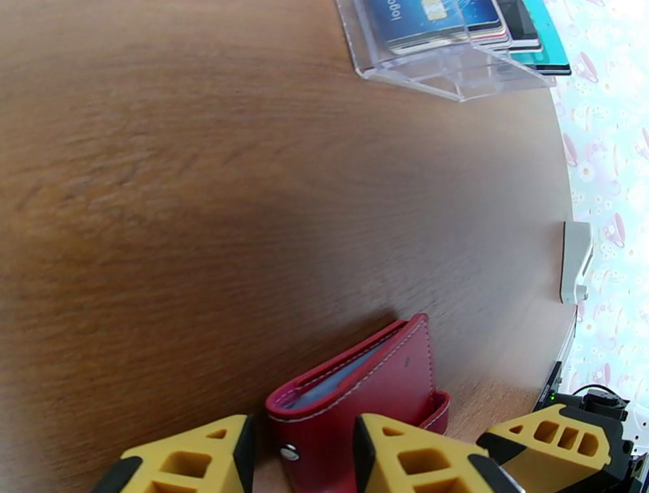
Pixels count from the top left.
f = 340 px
Depth of the spot at pixel (390, 53) from the viewer? A rough figure will do.
Answer: 0.12 m
what is distance between the spot at pixel (250, 124) and the spot at pixel (205, 465)
A rough figure will do.
Answer: 0.09 m
which of the spot at pixel (250, 124) and the spot at pixel (205, 465) does the camera see from farther away
Answer: the spot at pixel (250, 124)
What depth does the camera see the spot at pixel (190, 75) at? A rough figure will do.
Answer: 0.08 m
How far is it from the spot at pixel (264, 65) over to the spot at pixel (390, 53)? A rough figure will do.
Answer: 0.06 m
Please determine how far apart the spot at pixel (535, 60) and the spot at pixel (190, 75) are. A rough figure will do.
Answer: 0.17 m
